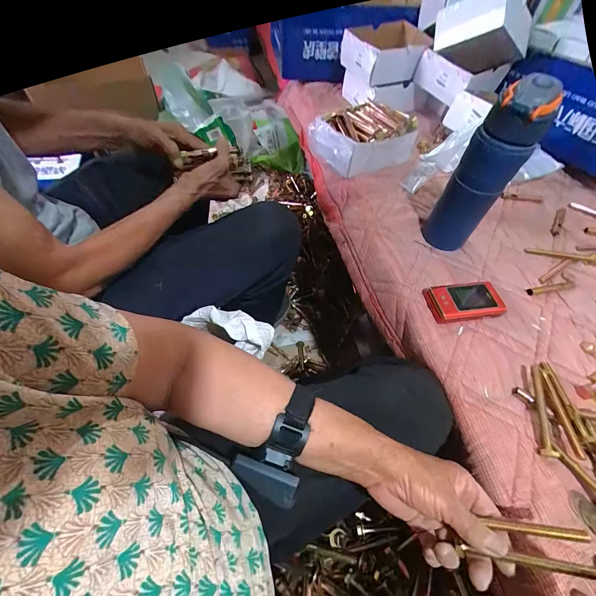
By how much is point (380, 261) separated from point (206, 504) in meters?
0.407

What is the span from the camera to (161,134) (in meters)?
0.479

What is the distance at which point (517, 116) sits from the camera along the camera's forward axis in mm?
359

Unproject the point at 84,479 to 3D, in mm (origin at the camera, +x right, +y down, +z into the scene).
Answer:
(-140, 118, 199)

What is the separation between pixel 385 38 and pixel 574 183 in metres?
0.593

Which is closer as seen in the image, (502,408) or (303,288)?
(502,408)

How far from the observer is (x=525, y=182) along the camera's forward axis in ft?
2.133

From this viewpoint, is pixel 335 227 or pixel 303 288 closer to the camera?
pixel 335 227

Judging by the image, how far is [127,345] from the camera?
25.2cm

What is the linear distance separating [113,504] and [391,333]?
40.1cm

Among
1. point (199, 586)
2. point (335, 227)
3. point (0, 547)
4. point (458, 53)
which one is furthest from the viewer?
point (458, 53)

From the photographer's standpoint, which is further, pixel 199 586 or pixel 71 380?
pixel 199 586

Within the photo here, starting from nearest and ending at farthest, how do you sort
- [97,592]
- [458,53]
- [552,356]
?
[97,592]
[552,356]
[458,53]

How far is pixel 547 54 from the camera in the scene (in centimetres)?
67.8

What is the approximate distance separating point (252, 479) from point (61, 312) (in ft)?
0.758

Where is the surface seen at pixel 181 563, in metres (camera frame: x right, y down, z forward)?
(-0.090, 0.206, 0.235)

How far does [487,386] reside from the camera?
0.383 m

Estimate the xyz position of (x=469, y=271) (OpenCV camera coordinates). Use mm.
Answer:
(280, -44, 496)

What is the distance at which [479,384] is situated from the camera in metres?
0.384

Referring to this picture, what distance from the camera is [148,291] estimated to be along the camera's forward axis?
438 millimetres

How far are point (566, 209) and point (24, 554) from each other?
0.889m

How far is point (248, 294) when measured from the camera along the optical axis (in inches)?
21.33

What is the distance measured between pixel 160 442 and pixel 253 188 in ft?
3.912
